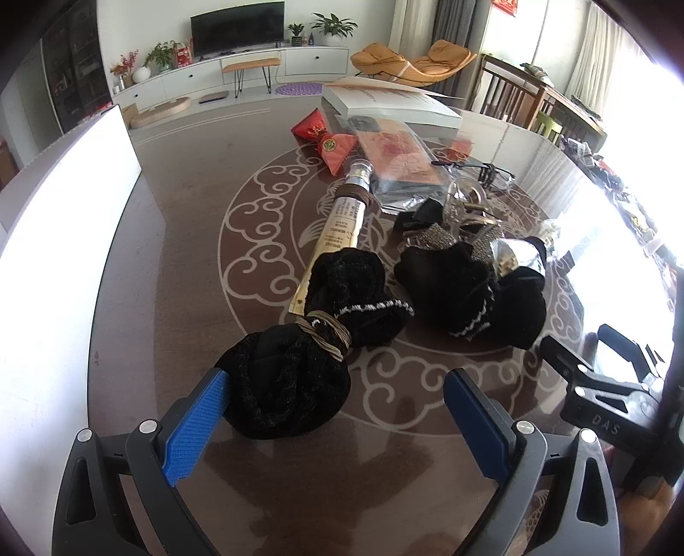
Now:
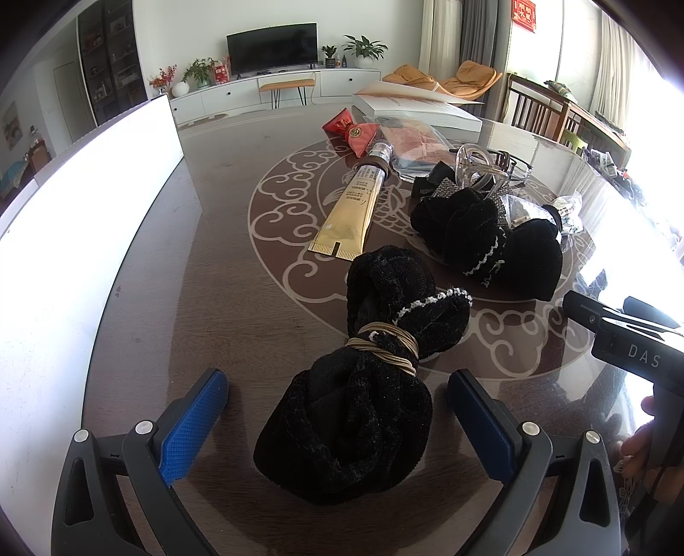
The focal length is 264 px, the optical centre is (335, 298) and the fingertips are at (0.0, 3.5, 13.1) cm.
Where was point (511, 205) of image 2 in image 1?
[498, 247]
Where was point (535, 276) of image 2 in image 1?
[517, 334]
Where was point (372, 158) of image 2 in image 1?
[351, 188]
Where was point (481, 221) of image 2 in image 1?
[472, 288]
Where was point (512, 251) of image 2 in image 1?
[499, 312]
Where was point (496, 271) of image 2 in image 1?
[481, 331]
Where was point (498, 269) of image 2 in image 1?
[483, 329]
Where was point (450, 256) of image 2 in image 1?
[436, 320]
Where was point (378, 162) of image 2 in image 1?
[357, 193]
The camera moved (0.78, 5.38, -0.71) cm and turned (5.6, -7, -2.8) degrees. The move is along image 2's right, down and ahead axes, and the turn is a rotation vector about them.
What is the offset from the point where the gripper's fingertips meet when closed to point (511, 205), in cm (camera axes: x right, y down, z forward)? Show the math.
Match in image 1: (498, 247)
Lens distortion: too large to triangulate
Depth by eye ≈ 15.2 cm
Right of the camera ≈ 12.8 cm
Down from the camera ≈ -6.7 cm
From the fingertips = (right, down, depth) - fingertips = (12.8, -6.7, 15.2) - (0.0, 3.5, 13.1) = (12.8, -10.2, 2.1) cm
Would the fingertips close on that exact spot? no
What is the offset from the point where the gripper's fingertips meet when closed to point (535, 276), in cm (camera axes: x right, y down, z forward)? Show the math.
Match in image 1: (517, 334)
Lens distortion: too large to triangulate
Depth by eye ≈ 12.6 cm
Right of the camera ≈ 12.1 cm
Down from the camera ≈ -1.4 cm
From the fingertips = (right, down, depth) - fingertips = (12.1, -1.4, 12.6) - (0.0, 3.5, 13.1) = (12.1, -4.9, -0.5) cm
Would the fingertips close on that exact spot? no
